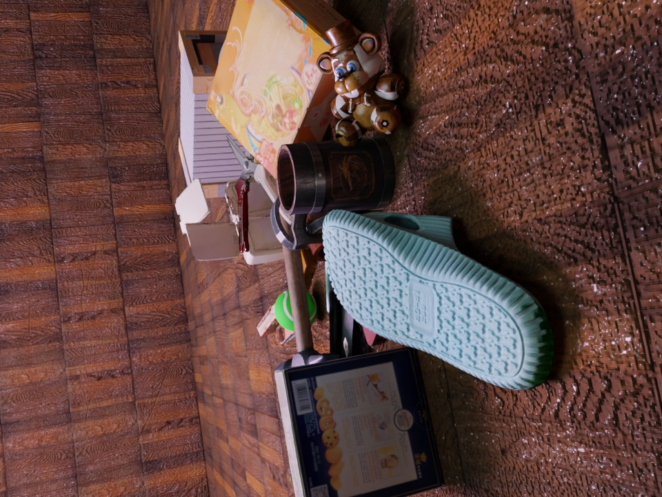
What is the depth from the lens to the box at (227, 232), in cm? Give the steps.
Opposite edges: (175, 207), (270, 207)
True size across the line of sight ≈ 14.8 cm
Apparent size = 270 - 175 = 95 px
Focal length ≈ 630 px
Depth = focal length × true size / apparent size = 630 × 14.8 / 95 = 98.1 cm
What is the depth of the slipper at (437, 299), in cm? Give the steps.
Opposite edges: (323, 236), (553, 338)
True size across the line of sight ≈ 21.8 cm
Apparent size = √((553 - 323)² + (338 - 236)²) = 252 px
Depth = focal length × true size / apparent size = 630 × 21.8 / 252 = 54.5 cm
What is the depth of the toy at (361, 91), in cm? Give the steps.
Opposite edges: (348, 20), (375, 131)
True size across the line of sight ≈ 11.3 cm
Apparent size = √((375 - 348)² + (131 - 20)²) = 114 px
Depth = focal length × true size / apparent size = 630 × 11.3 / 114 = 62.4 cm
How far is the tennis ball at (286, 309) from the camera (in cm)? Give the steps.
Opposite edges: (274, 310), (317, 310)
True size across the line of sight ≈ 6.5 cm
Apparent size = 317 - 274 = 43 px
Depth = focal length × true size / apparent size = 630 × 6.5 / 43 = 95.2 cm
